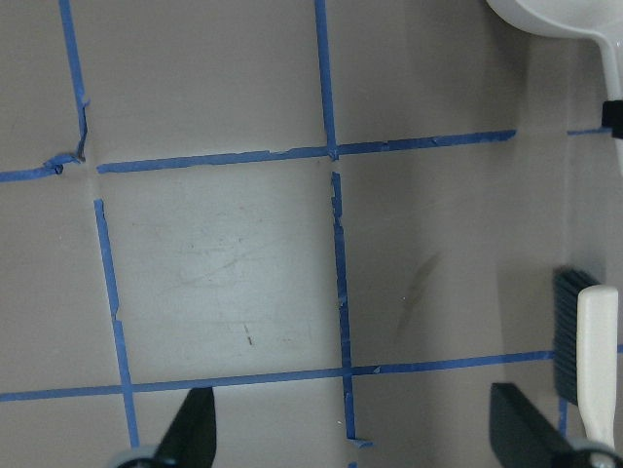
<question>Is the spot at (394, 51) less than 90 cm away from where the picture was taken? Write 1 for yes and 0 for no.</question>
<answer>1</answer>
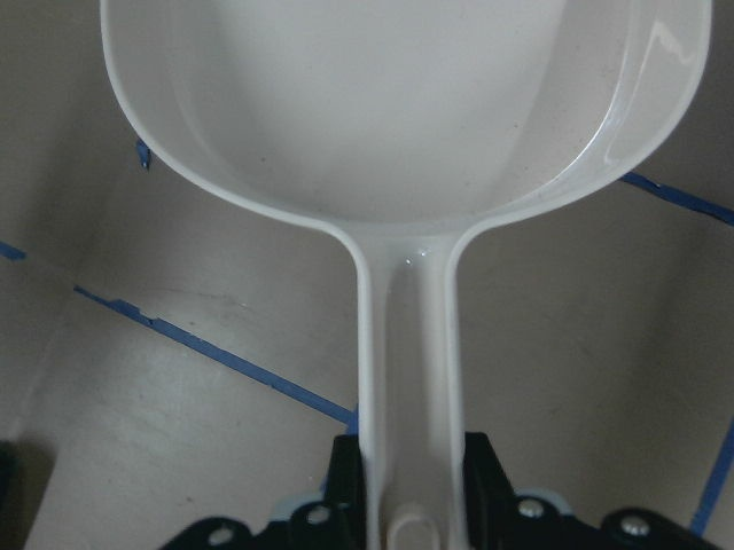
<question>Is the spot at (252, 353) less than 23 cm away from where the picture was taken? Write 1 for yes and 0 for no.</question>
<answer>0</answer>
